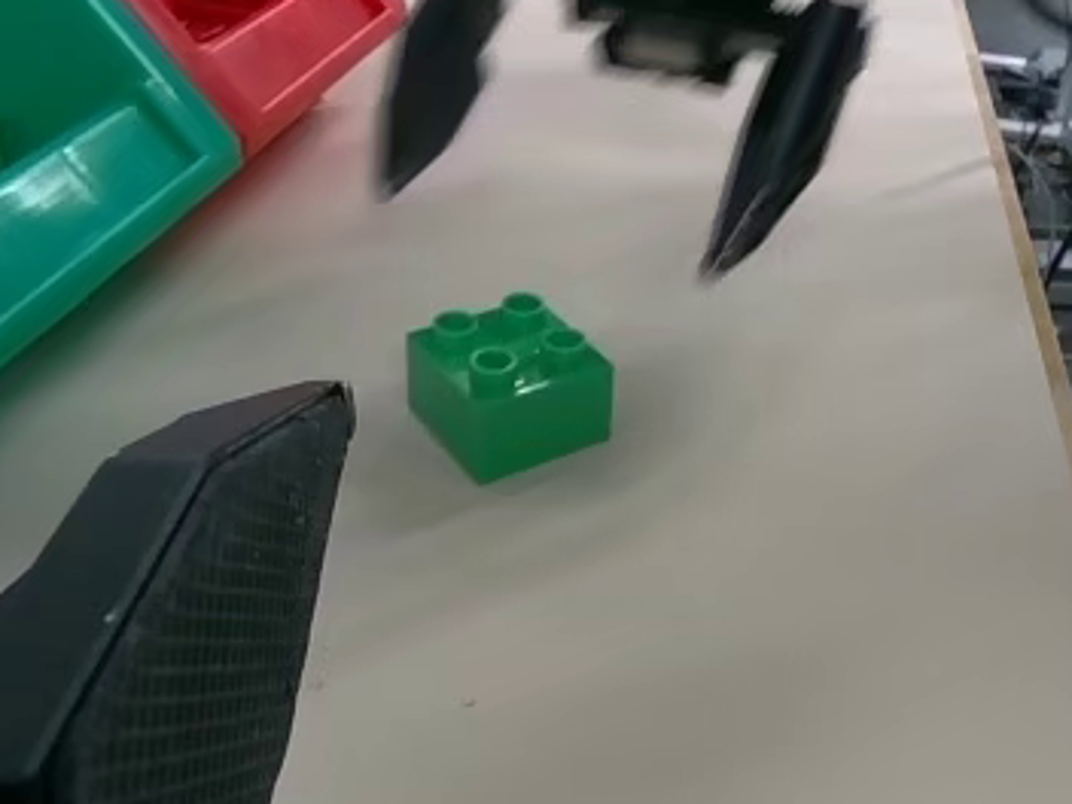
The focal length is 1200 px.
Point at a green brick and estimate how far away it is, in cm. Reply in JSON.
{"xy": [507, 382], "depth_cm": 23.3}
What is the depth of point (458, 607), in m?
0.215
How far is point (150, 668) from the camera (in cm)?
6.5
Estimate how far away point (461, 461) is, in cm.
24.5
